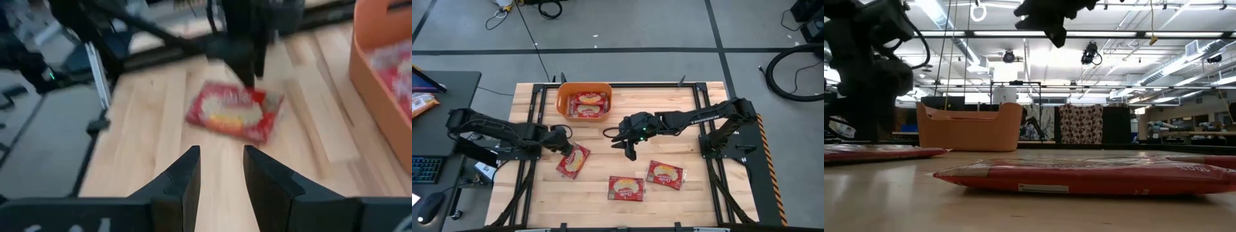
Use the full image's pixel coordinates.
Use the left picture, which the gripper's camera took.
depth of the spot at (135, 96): 49.7 centimetres
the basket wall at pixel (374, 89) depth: 28.0 centimetres
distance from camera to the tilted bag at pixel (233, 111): 37.6 centimetres
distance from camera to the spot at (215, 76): 46.1 centimetres
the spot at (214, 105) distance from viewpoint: 39.4 centimetres
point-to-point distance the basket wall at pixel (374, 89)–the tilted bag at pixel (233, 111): 20.5 centimetres
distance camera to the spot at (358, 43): 34.0 centimetres
